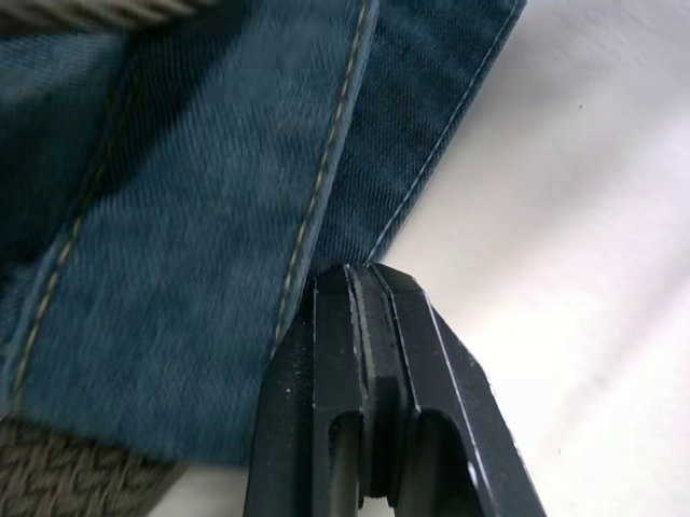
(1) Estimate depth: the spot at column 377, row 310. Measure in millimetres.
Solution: approximately 70 millimetres
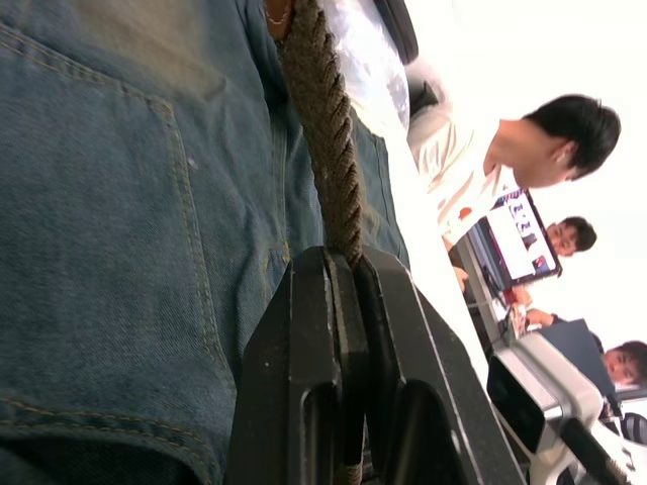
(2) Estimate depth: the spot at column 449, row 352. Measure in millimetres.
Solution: approximately 62 millimetres
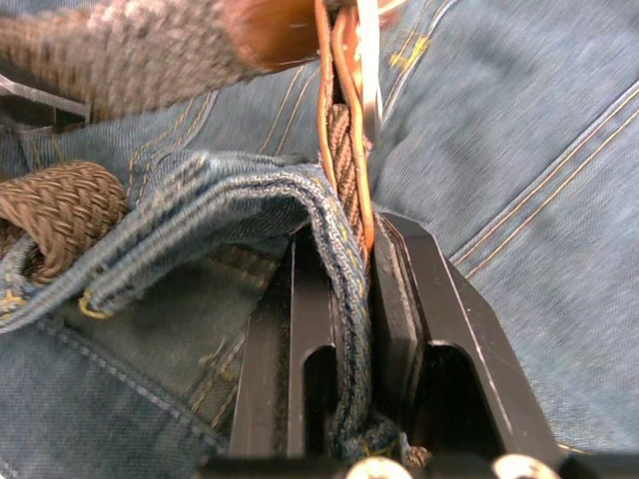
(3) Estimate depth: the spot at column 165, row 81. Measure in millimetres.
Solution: approximately 105 millimetres
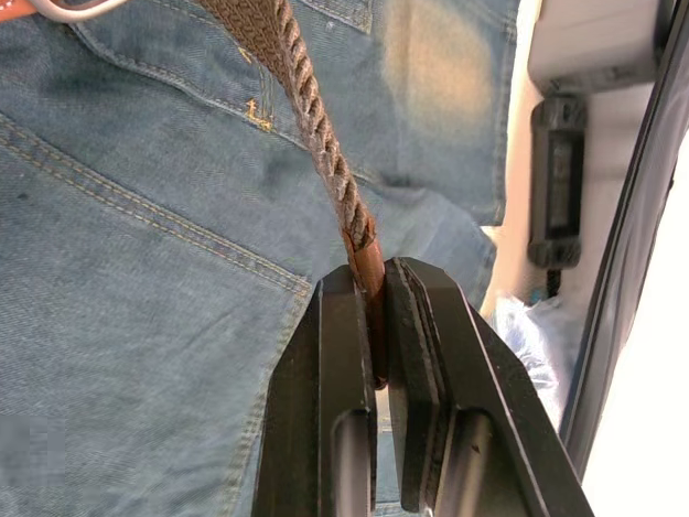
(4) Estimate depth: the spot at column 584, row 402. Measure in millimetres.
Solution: approximately 409 millimetres
